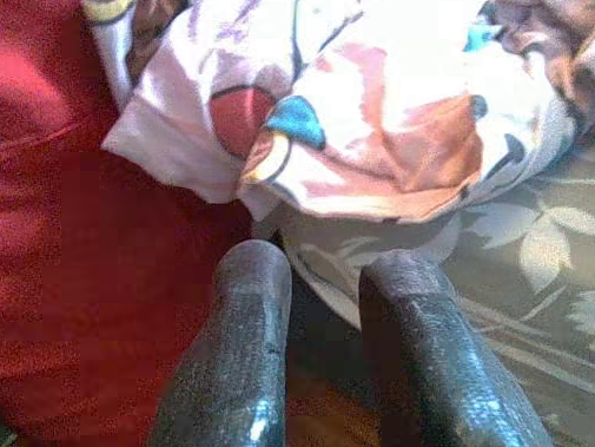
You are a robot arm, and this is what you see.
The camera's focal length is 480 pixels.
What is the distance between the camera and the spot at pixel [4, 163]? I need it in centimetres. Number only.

36.1

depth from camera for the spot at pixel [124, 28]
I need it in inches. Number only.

14.7

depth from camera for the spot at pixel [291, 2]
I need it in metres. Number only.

0.391

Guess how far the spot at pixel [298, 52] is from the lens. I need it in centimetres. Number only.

38.2

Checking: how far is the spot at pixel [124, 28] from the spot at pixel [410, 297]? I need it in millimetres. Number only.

373

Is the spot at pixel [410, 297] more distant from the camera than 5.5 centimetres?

yes

